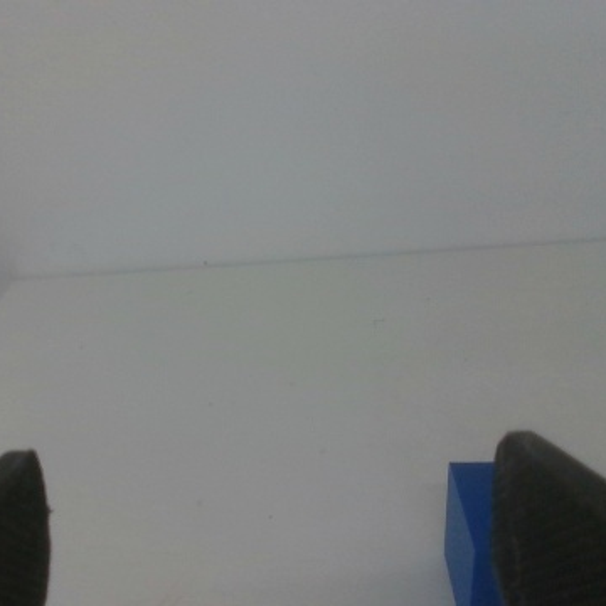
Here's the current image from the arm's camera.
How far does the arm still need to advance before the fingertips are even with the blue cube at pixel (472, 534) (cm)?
roughly 13.7 centimetres

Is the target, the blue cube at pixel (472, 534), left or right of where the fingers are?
right

